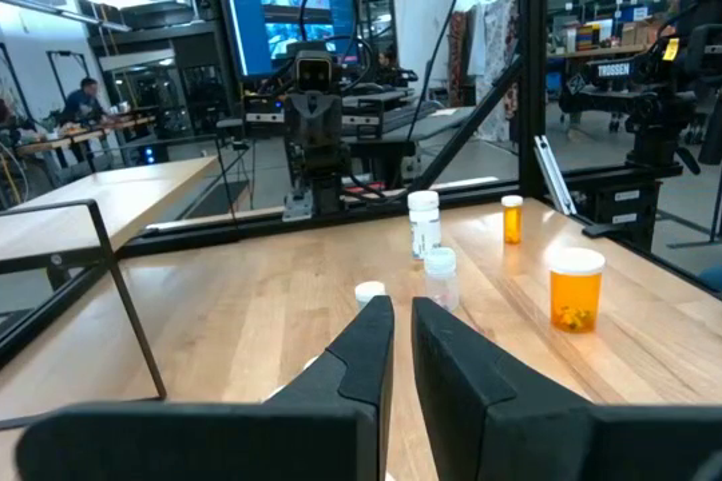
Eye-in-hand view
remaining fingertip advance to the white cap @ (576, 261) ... 9.9 in
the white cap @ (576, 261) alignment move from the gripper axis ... 7.0 in to the right and 3.3 in down
